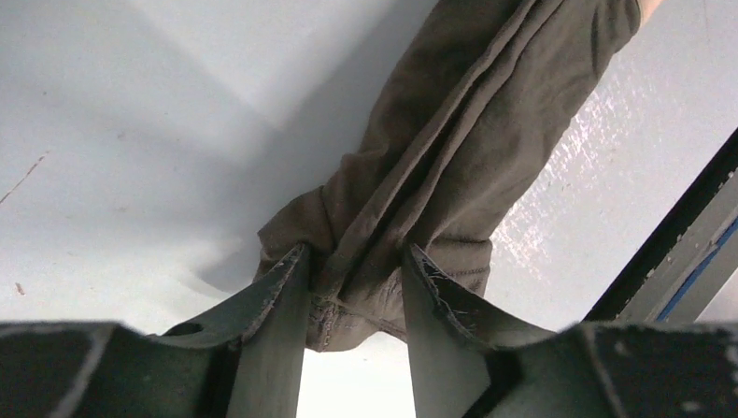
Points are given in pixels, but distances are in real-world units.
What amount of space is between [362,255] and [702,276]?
0.363m

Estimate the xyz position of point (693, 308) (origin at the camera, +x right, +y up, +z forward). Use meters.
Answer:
(0.297, -0.090, 0.371)

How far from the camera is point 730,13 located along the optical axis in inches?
9.96

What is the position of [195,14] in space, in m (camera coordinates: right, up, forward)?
(-0.054, 0.060, 0.122)

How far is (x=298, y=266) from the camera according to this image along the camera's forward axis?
0.117m

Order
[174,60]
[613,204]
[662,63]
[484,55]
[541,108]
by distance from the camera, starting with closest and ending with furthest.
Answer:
[174,60] → [484,55] → [541,108] → [662,63] → [613,204]

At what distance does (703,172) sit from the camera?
321 mm

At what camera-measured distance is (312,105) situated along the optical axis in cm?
14.9

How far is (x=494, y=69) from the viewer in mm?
151

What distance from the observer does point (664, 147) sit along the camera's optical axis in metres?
0.270

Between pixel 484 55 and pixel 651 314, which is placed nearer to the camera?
pixel 484 55

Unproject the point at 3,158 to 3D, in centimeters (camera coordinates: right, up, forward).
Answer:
(-10.5, 1.5, 11.2)

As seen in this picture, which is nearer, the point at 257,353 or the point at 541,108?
the point at 257,353

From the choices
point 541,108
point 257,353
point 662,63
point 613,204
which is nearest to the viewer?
point 257,353

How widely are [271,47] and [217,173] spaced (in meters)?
0.048

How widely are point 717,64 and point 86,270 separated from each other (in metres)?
0.370

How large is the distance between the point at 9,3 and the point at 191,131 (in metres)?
0.054

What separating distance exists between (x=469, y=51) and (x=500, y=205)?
2.70 inches

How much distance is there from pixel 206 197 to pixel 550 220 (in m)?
0.192

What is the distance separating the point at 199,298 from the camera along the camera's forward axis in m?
0.154

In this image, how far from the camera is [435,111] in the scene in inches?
5.93

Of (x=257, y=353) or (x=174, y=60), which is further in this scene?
(x=174, y=60)

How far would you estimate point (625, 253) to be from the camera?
0.965 ft
